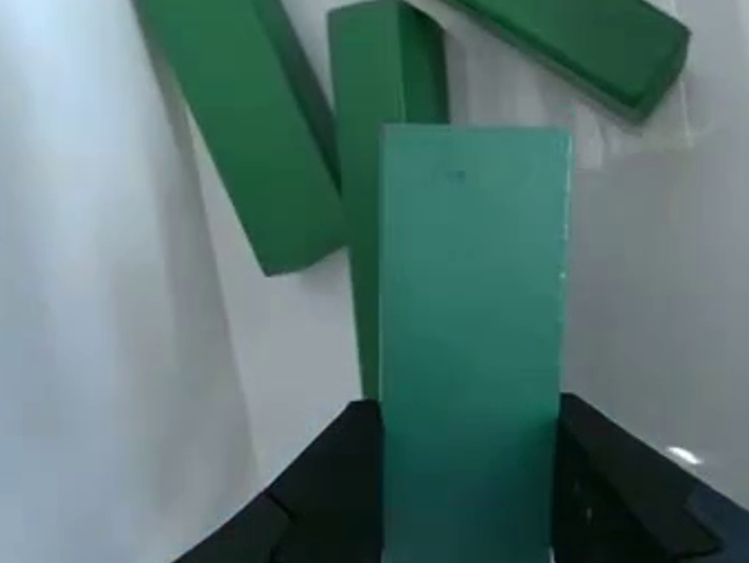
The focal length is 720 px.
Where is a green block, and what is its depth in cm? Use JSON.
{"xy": [216, 25], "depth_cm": 15.0}
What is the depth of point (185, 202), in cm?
16.8
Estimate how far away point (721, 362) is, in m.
0.136
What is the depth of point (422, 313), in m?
0.093
